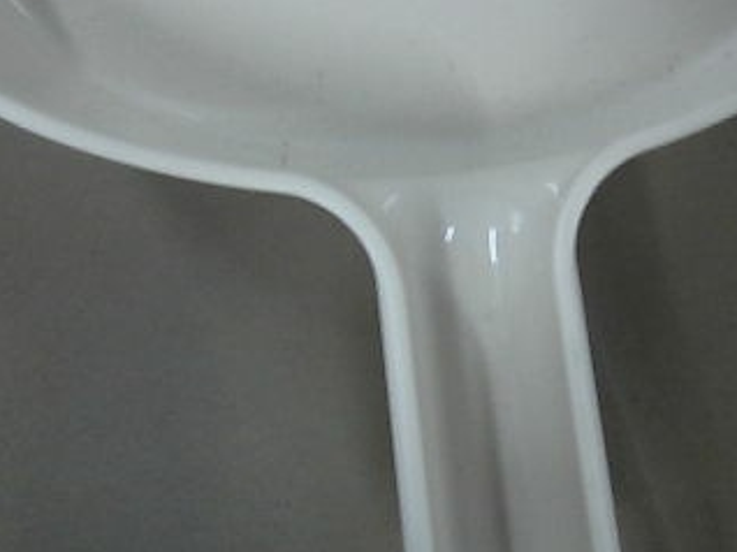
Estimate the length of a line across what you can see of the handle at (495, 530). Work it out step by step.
True size ≈ 2.9 cm
Opposite edges: (405, 541), (613, 517)
Size in the image = √((613 − 405)² + (541 − 517)²) = 209 px
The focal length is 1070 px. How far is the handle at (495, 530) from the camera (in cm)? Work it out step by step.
Distance from the camera = focal length × true size ÷ size in the image = 1070 × 2.9 ÷ 209 = 14.8 cm
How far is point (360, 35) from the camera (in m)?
0.221
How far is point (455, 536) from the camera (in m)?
0.151
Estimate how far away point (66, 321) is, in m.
0.221
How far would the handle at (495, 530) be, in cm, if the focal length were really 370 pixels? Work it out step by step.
Distance from the camera = focal length × true size ÷ size in the image = 370 × 2.9 ÷ 209 = 5.1 cm
